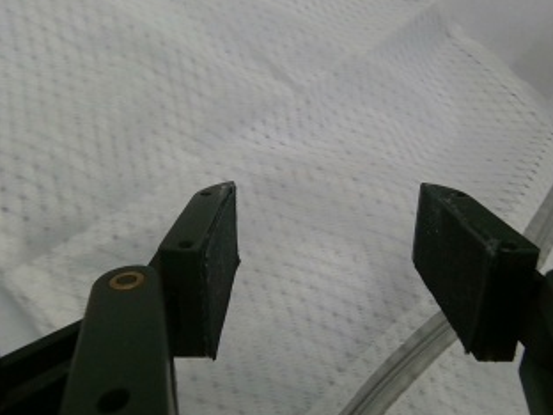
excess range of the surface at [296, 105] relative to the surface at [29, 316]: 6 centimeters
depth order the surface at [176, 70] vs the surface at [36, 364] - farther: the surface at [176, 70]
the surface at [468, 226] distance to camera: 8 centimeters
dist the surface at [296, 105] to the surface at [206, 203]: 11 centimeters
nearer the camera, the surface at [206, 203] or the surface at [500, 110]: the surface at [206, 203]
measured distance the surface at [36, 364] to the surface at [176, 70]: 15 centimeters
